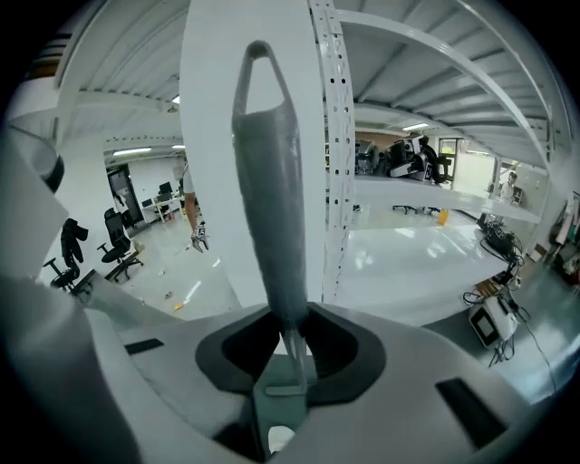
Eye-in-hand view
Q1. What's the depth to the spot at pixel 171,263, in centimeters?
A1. The depth is 172.5 centimeters.

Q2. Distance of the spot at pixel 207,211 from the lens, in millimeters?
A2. Looks like 214 millimeters.

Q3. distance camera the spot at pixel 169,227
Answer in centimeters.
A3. About 316.6 centimeters from the camera.

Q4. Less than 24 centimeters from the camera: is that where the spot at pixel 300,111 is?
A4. yes

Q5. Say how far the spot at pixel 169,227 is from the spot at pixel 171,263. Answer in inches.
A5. Close to 90.1 inches.

